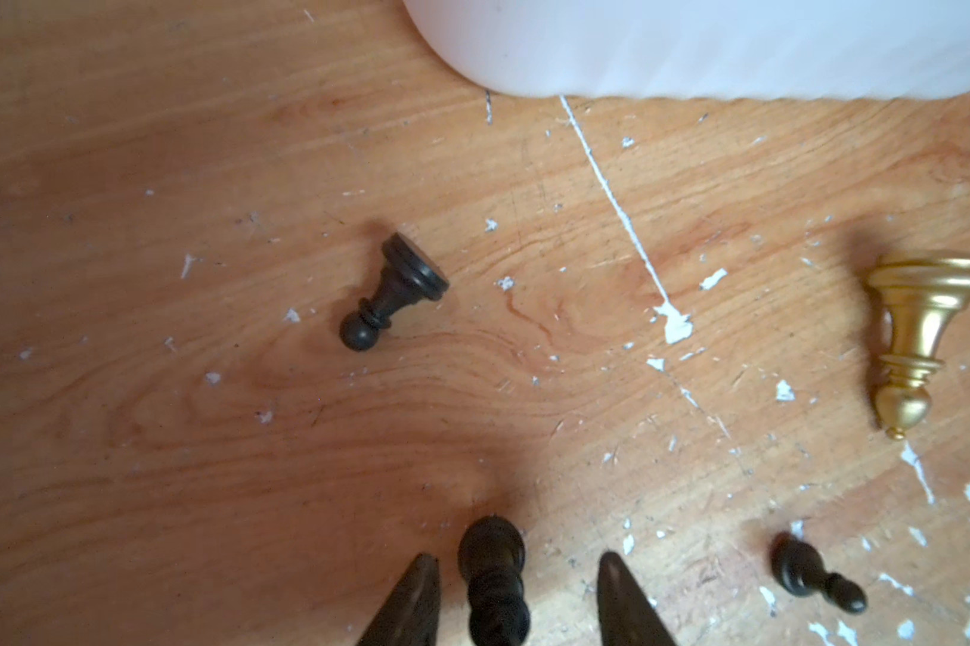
1. If the hand keeps moving straight where it points, how far until the fingertips are level with the small gold pawn seen at (927,284) (cm)?
About 5.4 cm along the axis.
2. In the gripper's frame of reference, is the black pawn seen at (411,276) up or down from the jaws' axis, and how much (cm)?
Around 5.6 cm up, I think.
3. To center the small gold pawn seen at (927,284) on the gripper's axis, what sideways and vertical motion is required (cm)?
Approximately 12.5 cm right and 4.9 cm up.
4. The black pawn seen at (411,276) is on the left or the right of the end effector?
Left, that's it.
5. please estimate depth for the black pawn seen at (411,276)
Measure in cm.
About 10.5 cm from the camera.
